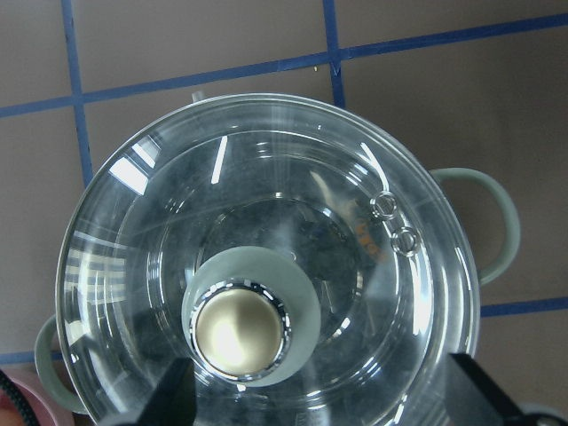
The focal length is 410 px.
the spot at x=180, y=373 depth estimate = 13.0 cm
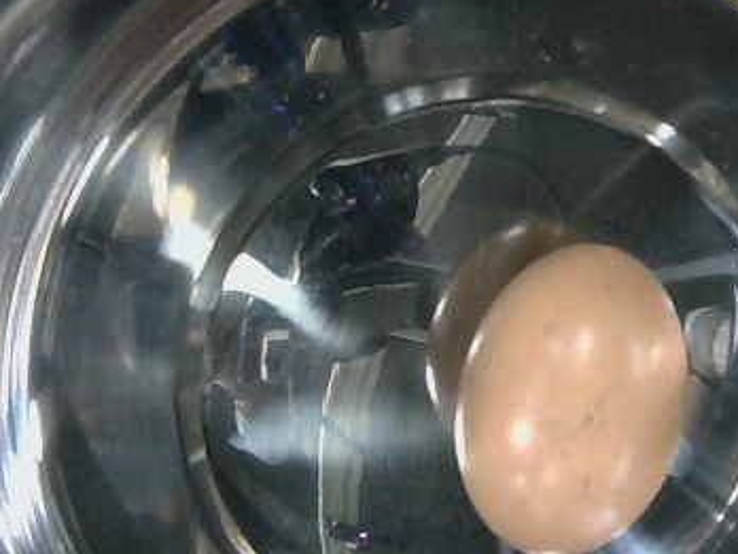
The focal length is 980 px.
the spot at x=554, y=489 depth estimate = 18.5 cm
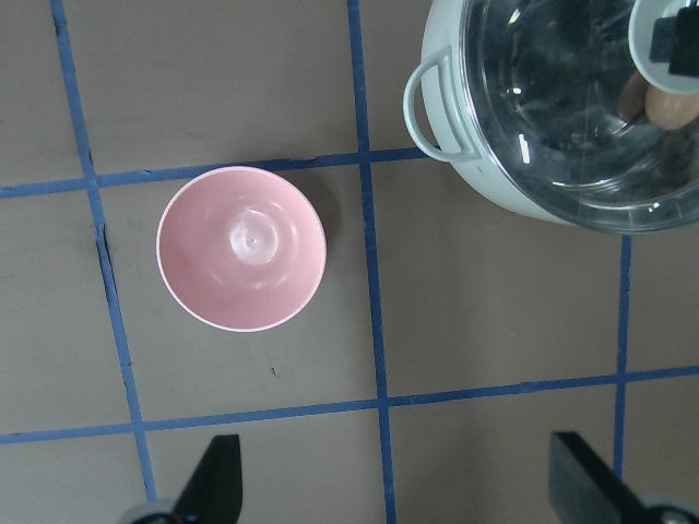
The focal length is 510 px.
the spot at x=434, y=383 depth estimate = 49.5 cm
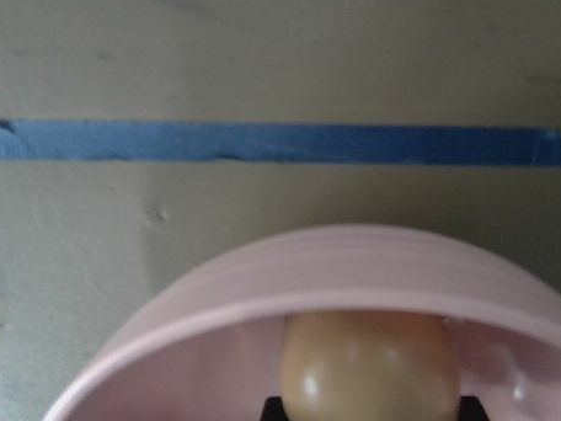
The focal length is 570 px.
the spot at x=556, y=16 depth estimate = 11.0 cm
